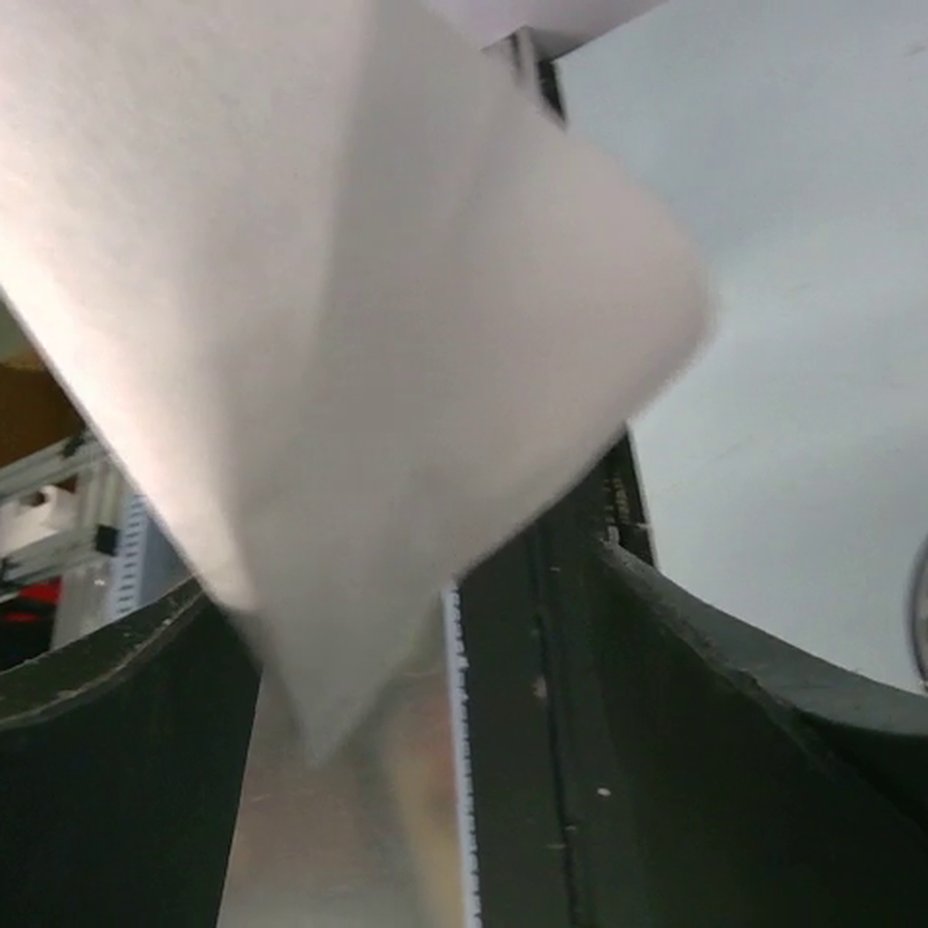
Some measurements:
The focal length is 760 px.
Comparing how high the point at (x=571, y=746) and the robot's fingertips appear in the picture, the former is lower.
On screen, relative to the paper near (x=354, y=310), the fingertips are lower.
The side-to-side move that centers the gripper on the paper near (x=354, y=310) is 1 cm left.
